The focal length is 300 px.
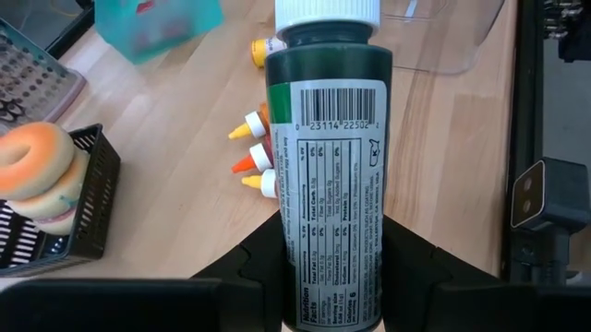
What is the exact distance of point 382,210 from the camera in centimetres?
8.3

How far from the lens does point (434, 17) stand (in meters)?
0.39

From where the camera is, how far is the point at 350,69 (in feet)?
0.23

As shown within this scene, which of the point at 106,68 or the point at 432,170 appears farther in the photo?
the point at 106,68

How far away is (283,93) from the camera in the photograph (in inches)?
2.99

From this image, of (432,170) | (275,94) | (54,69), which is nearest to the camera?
(275,94)

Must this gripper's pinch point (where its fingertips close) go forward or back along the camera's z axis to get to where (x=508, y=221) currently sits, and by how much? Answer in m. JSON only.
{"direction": "forward", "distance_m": 0.133}

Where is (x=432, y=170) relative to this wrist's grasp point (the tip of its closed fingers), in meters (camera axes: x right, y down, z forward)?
(0.118, -0.018, 0.174)

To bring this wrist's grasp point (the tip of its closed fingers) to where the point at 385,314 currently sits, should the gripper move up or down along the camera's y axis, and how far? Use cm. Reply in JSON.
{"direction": "down", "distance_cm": 2.2}

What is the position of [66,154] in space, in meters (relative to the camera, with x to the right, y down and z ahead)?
(-0.226, -0.015, 0.290)

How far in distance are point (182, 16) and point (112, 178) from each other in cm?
27.1

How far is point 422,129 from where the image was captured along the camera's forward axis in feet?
1.01

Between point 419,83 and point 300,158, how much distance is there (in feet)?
1.02

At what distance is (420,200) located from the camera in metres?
0.27

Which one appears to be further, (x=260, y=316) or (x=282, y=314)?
(x=282, y=314)

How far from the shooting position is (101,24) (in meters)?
0.45

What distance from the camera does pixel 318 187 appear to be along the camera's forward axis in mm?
75

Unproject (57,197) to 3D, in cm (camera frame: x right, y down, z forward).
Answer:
(-23.6, 2.8, 29.0)

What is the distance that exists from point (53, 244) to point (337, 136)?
39.3cm

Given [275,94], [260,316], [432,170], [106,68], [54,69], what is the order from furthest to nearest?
[106,68] > [54,69] > [432,170] > [275,94] > [260,316]

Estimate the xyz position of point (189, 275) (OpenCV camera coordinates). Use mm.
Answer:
(-102, 100, 280)

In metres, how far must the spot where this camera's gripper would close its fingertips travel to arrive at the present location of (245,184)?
0.22

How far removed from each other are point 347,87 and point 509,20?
415 mm

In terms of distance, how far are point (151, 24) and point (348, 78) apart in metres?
0.48

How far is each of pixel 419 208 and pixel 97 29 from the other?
495 mm

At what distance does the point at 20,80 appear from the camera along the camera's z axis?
1.353 feet

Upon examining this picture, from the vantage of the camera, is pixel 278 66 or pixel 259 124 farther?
pixel 259 124
